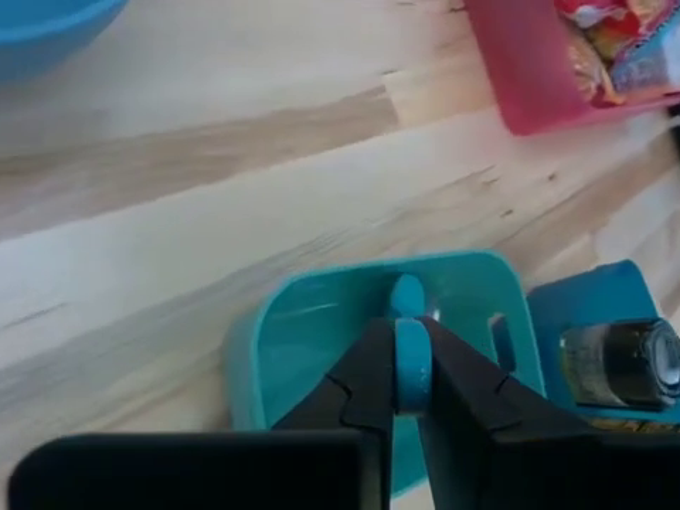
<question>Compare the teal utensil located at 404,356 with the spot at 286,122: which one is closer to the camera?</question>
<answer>the teal utensil located at 404,356</answer>
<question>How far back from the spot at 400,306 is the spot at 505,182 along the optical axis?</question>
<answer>approximately 12.6 centimetres</answer>
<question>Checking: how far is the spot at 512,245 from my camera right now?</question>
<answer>approximately 34.0 centimetres</answer>
